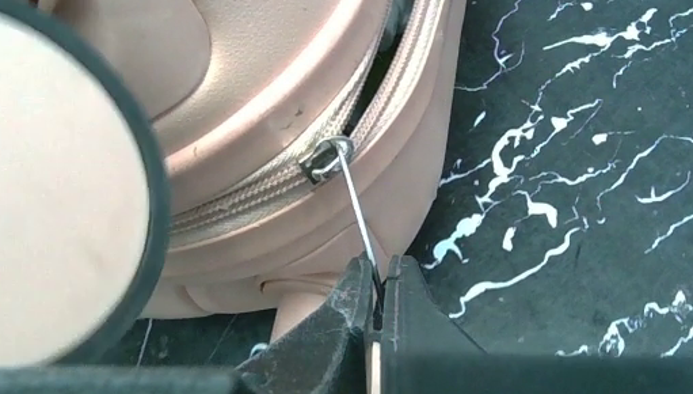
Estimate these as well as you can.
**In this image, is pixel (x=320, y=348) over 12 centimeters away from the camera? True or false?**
false

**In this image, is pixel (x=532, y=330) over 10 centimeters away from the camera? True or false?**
true

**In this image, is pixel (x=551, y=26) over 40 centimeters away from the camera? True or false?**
false

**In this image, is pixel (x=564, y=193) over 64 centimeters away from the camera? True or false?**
false

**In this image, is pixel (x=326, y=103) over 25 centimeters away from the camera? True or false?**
false

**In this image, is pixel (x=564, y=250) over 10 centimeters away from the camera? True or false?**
true

